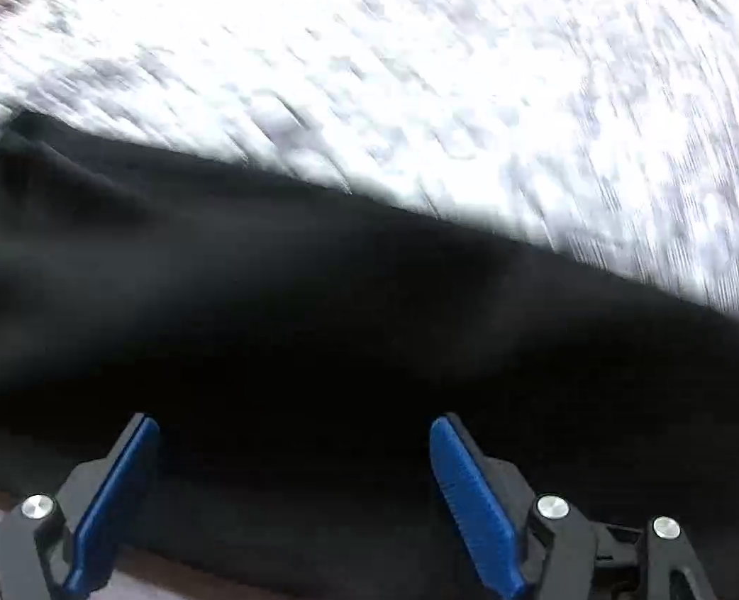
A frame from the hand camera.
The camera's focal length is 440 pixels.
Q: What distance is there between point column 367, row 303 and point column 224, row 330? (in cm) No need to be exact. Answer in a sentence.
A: Between point column 367, row 303 and point column 224, row 330, the distance is 5cm.
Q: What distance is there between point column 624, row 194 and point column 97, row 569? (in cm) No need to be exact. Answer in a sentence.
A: Between point column 624, row 194 and point column 97, row 569, the distance is 22cm.
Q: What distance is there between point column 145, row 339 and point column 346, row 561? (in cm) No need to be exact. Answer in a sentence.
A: Between point column 145, row 339 and point column 346, row 561, the distance is 11cm.
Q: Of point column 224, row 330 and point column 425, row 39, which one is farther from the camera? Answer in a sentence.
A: Of point column 425, row 39 and point column 224, row 330, the camera is farther from point column 425, row 39.
